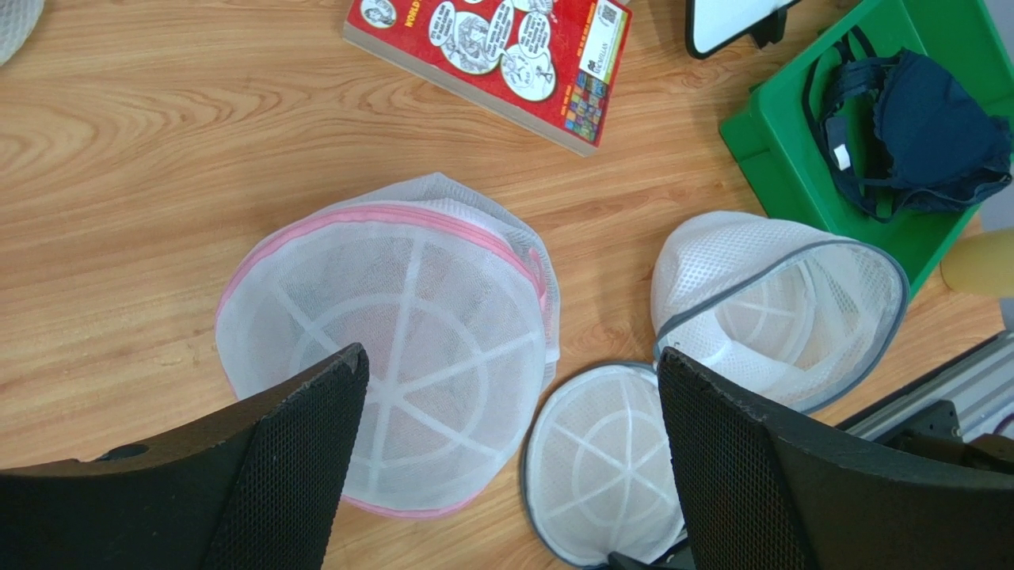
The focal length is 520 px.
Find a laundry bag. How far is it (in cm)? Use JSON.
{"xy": [409, 271], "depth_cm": 22.5}
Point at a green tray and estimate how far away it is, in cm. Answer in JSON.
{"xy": [945, 28], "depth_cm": 57.7}
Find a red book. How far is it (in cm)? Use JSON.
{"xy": [523, 54], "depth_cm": 37.8}
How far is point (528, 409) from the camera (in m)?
0.26
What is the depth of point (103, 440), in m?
0.28
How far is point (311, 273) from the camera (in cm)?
22.3
